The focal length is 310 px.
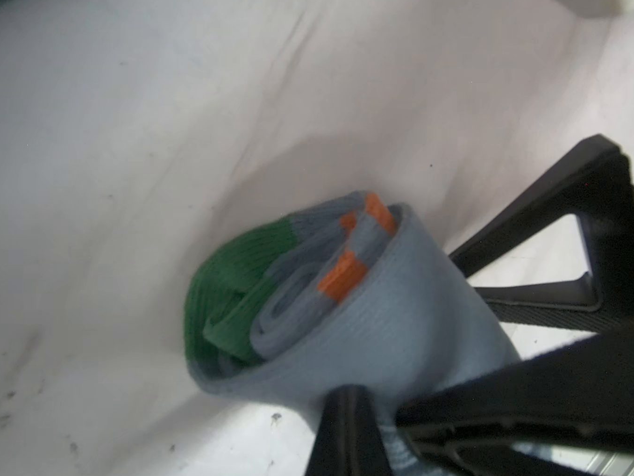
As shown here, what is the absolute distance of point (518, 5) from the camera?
4.76 inches

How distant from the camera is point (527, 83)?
12.9cm

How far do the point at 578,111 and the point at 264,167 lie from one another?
0.510 ft

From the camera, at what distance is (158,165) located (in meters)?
0.094

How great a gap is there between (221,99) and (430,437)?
0.104m

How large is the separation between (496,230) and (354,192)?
5.1 cm

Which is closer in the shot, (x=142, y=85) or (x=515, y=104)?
(x=142, y=85)

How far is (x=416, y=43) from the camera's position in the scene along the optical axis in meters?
0.110

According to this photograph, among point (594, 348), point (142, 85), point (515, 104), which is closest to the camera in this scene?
point (594, 348)

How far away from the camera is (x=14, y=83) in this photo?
0.082 meters

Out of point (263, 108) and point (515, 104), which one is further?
point (515, 104)

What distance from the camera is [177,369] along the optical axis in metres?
0.106

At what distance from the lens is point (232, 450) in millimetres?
116

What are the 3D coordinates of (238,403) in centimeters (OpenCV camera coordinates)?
(-2.6, 5.3, 11.4)

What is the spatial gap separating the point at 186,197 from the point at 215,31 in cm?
4.5

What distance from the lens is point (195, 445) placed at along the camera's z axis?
112 millimetres

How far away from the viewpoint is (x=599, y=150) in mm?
87

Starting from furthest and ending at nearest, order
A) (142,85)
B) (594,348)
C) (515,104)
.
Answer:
(515,104) > (142,85) > (594,348)

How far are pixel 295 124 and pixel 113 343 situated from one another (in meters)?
0.082

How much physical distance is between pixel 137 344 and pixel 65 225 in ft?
0.121

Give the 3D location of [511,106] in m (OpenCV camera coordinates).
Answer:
(0.085, -0.054, 0.128)

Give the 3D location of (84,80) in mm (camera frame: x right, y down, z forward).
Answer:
(-59, -38, 85)

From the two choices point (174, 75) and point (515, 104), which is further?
point (515, 104)
